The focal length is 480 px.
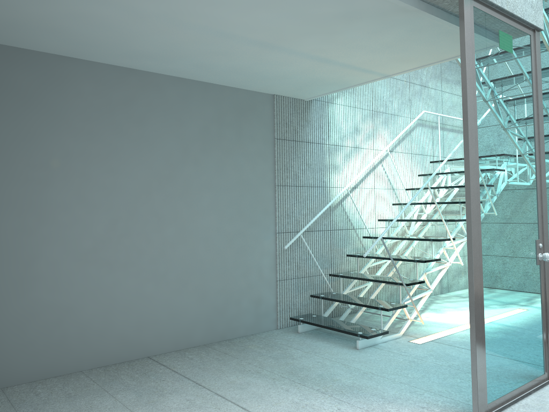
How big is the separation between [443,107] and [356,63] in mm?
2918

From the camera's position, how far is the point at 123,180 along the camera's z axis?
3.24m

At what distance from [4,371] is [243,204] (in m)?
1.96

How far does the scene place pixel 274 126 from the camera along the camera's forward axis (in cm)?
410

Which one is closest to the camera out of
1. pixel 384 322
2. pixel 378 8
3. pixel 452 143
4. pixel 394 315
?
pixel 378 8

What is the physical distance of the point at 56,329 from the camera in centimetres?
293

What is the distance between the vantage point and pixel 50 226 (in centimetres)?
293

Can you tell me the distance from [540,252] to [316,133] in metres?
2.21

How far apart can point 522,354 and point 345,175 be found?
240 cm

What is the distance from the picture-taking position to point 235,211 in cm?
380

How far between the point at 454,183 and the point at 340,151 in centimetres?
169

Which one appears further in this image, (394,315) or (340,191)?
(340,191)

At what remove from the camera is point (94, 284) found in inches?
121

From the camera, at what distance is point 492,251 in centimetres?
238

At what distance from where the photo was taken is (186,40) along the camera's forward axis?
2.80 meters

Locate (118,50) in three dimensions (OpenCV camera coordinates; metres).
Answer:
(-0.96, -0.86, 2.94)

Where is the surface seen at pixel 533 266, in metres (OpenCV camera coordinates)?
(1.45, 0.43, 2.66)

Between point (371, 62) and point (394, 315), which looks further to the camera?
point (394, 315)

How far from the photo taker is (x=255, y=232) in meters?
3.92

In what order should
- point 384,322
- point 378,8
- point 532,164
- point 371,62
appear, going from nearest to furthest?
point 378,8 → point 532,164 → point 371,62 → point 384,322

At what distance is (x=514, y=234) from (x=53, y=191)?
106 inches

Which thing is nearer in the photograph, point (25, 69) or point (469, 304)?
point (469, 304)

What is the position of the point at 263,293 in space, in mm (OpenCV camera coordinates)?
(-91, 859, 3941)
